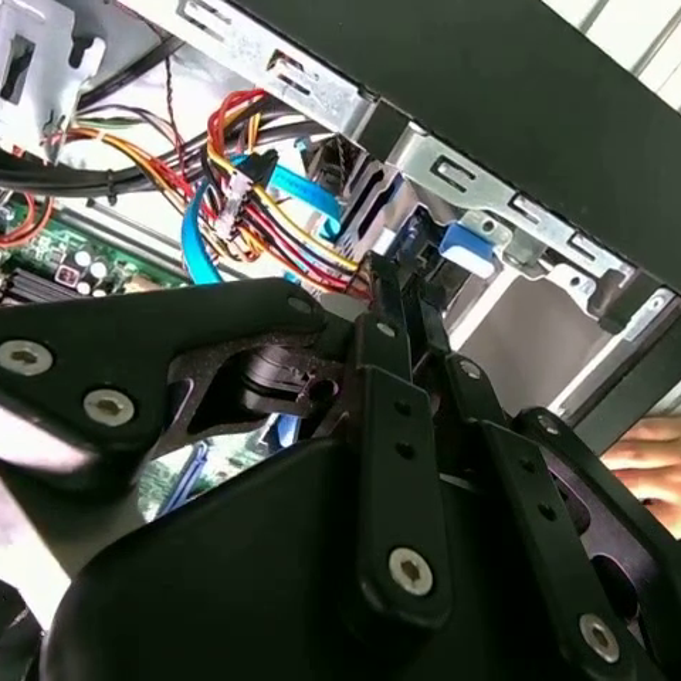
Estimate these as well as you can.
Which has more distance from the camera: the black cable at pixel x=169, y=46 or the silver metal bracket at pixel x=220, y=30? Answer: the black cable
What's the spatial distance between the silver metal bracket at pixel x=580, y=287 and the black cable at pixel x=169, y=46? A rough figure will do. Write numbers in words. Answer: nine inches
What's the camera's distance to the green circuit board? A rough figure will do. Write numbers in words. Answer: twelve inches
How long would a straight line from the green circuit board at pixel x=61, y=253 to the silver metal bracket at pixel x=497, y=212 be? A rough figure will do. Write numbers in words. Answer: ten inches
